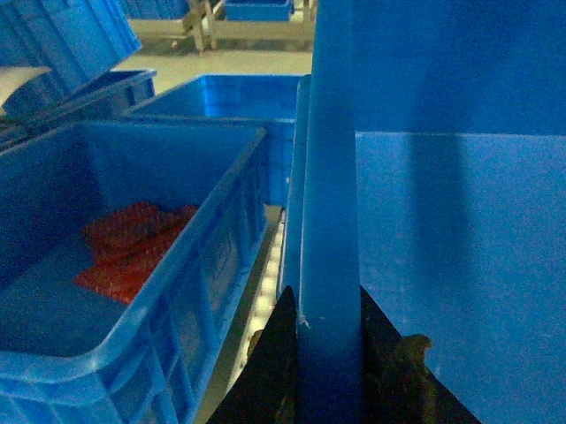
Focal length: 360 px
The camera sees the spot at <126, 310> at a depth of 217 millimeters.
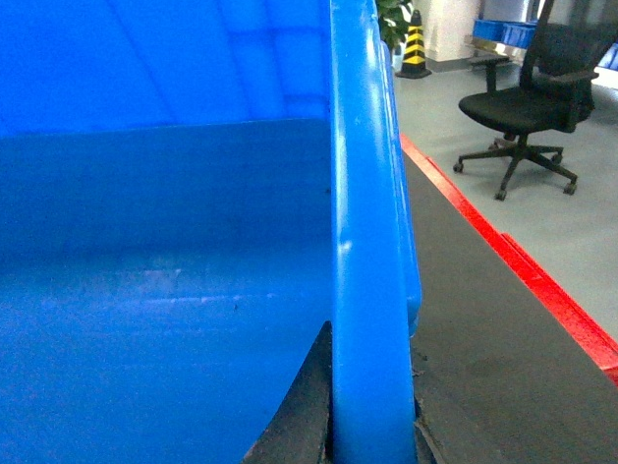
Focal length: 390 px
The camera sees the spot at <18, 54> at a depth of 265 millimeters.
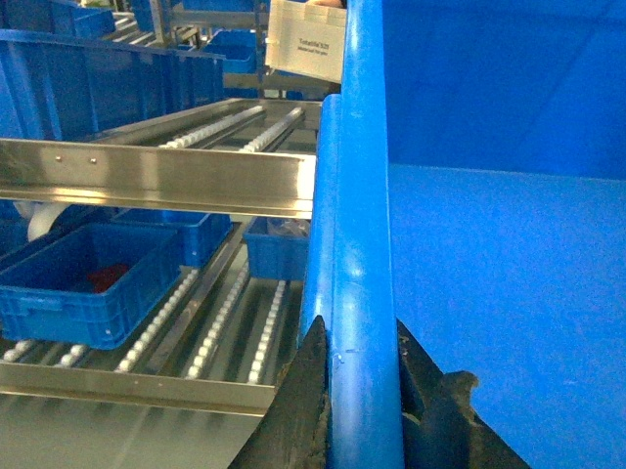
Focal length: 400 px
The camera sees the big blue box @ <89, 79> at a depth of 696 millimeters.
